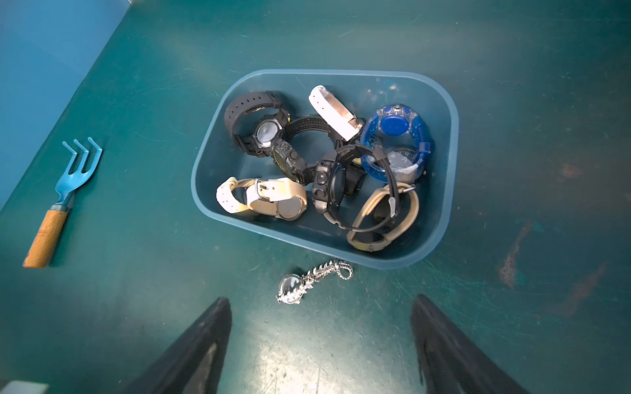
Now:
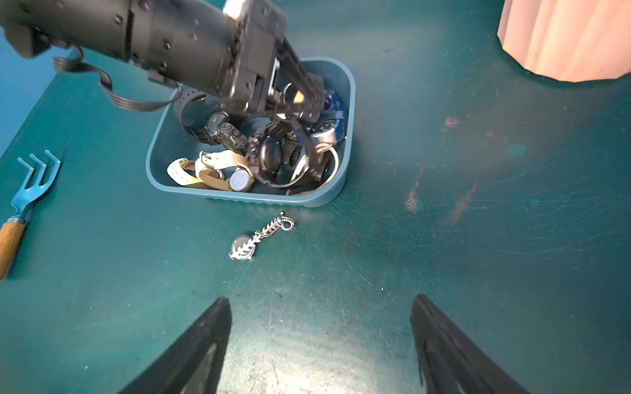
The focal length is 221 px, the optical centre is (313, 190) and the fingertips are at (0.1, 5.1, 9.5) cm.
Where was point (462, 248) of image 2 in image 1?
[580, 349]
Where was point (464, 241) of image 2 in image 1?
[584, 340]
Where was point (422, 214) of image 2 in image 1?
[522, 290]
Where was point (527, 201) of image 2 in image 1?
out of view
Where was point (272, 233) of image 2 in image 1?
[324, 276]
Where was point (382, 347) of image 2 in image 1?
out of view
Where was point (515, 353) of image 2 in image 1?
out of view
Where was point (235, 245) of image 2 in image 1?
[283, 285]
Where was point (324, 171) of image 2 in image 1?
[397, 214]
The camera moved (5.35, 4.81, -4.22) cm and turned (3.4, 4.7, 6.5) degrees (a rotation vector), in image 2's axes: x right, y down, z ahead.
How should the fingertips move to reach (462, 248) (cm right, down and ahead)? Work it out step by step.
In image 1: (580, 349)
Lens distortion: small
With the camera's turn undone = (580, 349) rotated by (-3.4, -4.7, -6.5) degrees = (564, 324)
Parallax in x = 564 - 462 = 102 px
Pixels from centre = 564 - 313 = 251 px
Depth = (focal length × move right - pixels from centre × move ahead) / parallax = (221 × 5.35 - 251 × (-4.22)) / 102 = (1182.35 - (-1059.22)) / 102 = 2241.57 / 102 = 22.0 cm
Right of the camera ≈ 14.8 cm
Down from the camera ≈ 5.4 cm
From the fingertips = (right, down, depth) - fingertips = (14.8, 5.4, 22.0) - (0.1, 5.1, 9.5) = (14.7, 0.3, 12.5) cm
Between the fingers? no
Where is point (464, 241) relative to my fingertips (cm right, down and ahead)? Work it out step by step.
In image 1: (584, 340)
Lens distortion: small
With the camera's turn undone = (584, 340) rotated by (-3.4, -4.7, -6.5) degrees = (566, 315)
Parallax in x = 566 - 464 = 102 px
Pixels from centre = 566 - 313 = 253 px
Depth = (focal length × move right - pixels from centre × move ahead) / parallax = (221 × 5.35 - 253 × (-4.22)) / 102 = (1182.35 - (-1067.66)) / 102 = 2250.01 / 102 = 22.1 cm
Right of the camera ≈ 15.1 cm
Down from the camera ≈ 4.7 cm
From the fingertips = (right, down, depth) - fingertips = (15.1, 4.7, 22.1) - (0.1, 5.1, 9.5) = (15.0, -0.4, 12.6) cm
Between the fingers? no
